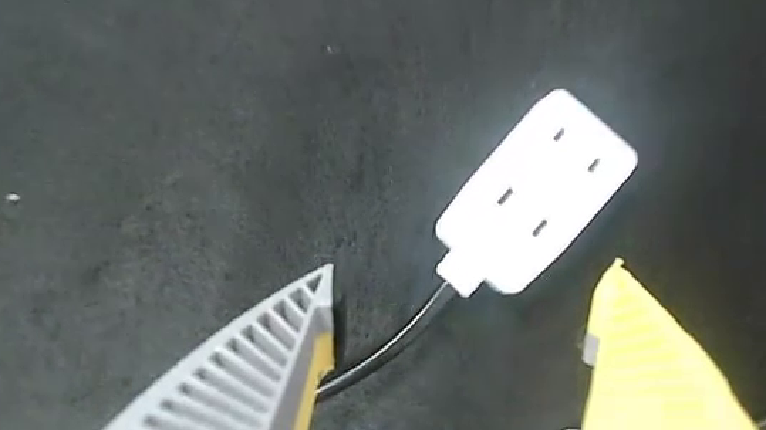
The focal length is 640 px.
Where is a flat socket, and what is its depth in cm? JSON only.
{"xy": [537, 193], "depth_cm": 16.6}
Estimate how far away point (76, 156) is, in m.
0.192
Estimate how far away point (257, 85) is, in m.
0.189
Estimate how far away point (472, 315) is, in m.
0.186
